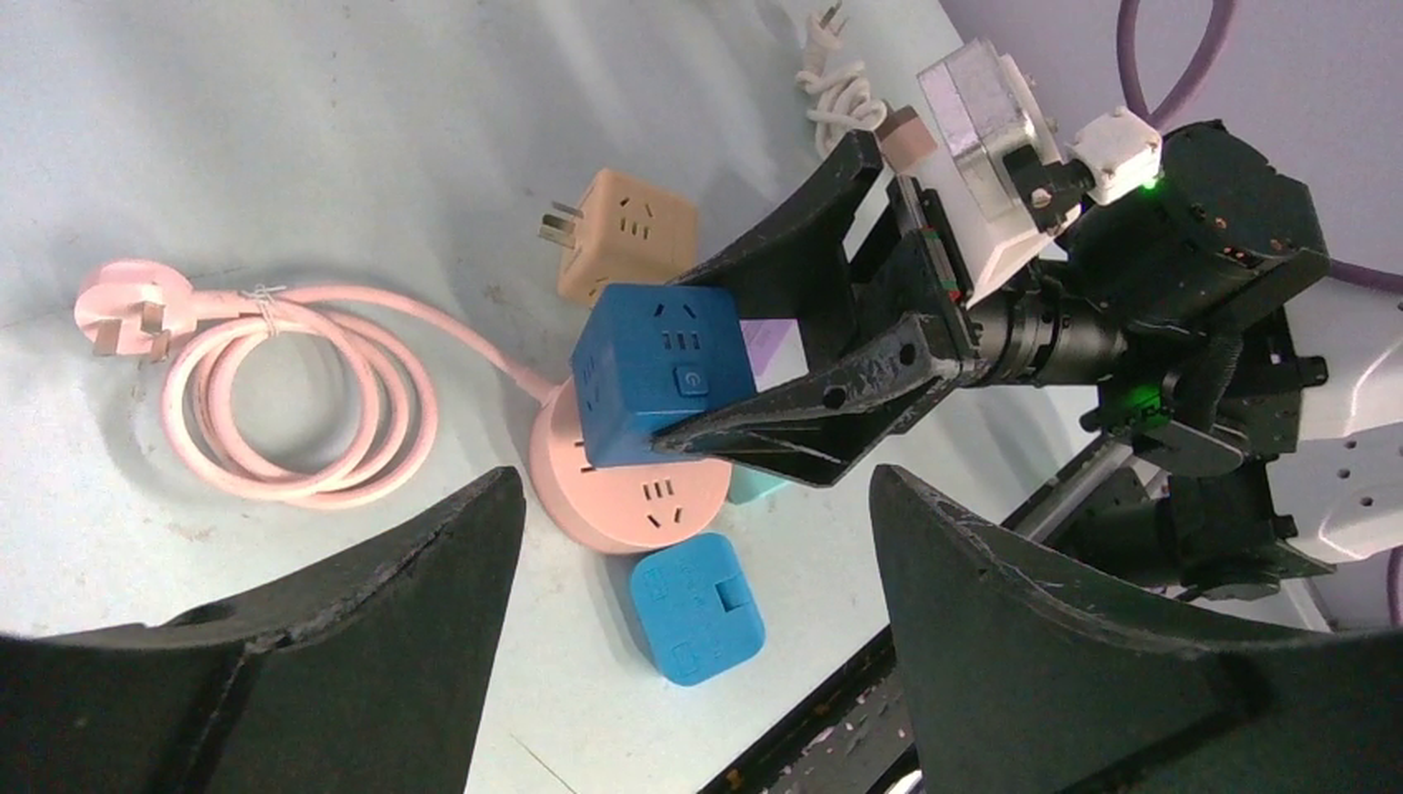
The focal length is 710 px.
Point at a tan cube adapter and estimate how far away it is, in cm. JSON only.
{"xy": [626, 224], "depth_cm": 35.7}
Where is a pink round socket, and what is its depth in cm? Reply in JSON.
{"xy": [621, 493], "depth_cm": 33.9}
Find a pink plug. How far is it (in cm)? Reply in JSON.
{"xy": [124, 315], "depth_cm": 26.2}
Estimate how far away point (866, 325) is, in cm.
28.5
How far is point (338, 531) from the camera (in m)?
0.30
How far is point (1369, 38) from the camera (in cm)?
56.7
